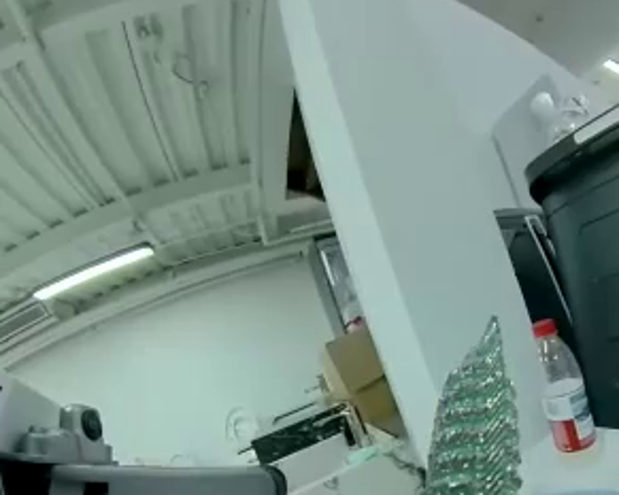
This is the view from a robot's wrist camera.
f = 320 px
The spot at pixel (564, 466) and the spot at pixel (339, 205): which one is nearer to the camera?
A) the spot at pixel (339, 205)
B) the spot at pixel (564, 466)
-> B
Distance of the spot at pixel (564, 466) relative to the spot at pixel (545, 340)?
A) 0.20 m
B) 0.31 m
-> A
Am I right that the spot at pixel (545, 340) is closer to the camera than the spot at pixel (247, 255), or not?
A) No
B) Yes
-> B
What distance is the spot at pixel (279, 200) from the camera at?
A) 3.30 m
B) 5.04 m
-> A
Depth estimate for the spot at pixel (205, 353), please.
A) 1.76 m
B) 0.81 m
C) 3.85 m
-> C
